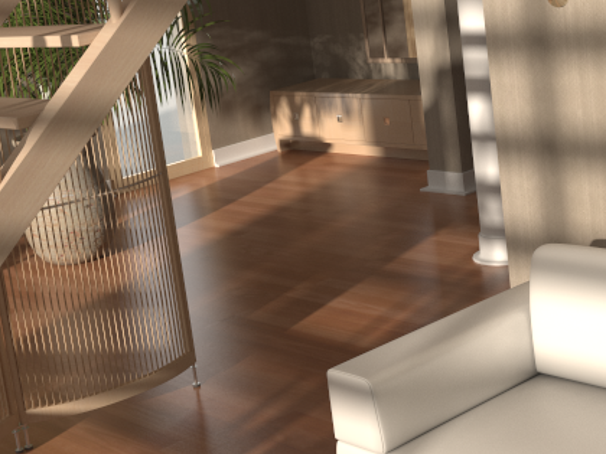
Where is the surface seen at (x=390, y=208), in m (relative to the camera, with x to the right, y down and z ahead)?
(0.50, -0.11, 7.36)

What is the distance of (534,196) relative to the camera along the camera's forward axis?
4157mm

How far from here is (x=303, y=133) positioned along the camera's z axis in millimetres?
9170

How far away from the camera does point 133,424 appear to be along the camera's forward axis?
468cm

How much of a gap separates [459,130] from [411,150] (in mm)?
1172

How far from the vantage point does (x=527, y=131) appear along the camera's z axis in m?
4.11

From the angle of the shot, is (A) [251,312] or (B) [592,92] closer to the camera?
(B) [592,92]

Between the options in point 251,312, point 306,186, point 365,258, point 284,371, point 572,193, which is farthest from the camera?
point 306,186

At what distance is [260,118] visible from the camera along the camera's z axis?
9461 mm

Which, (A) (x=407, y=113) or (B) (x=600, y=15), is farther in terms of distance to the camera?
(A) (x=407, y=113)

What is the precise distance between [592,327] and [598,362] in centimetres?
9

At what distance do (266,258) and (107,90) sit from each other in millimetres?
3509

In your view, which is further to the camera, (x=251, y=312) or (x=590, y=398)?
(x=251, y=312)

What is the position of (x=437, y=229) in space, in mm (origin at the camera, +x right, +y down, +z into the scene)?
(704, 13, 6775)

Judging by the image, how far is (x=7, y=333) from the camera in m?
4.46

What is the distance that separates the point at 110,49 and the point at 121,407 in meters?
2.04

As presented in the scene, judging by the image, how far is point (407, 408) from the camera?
334 centimetres

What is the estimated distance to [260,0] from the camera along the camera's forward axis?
30.6 feet

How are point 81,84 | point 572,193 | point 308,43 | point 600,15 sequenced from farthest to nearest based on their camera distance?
1. point 308,43
2. point 572,193
3. point 600,15
4. point 81,84

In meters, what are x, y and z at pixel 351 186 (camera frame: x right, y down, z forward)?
(0.30, -0.25, 8.02)

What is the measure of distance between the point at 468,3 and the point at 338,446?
292cm

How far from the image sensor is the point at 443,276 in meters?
5.98

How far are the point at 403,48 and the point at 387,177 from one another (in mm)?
1301
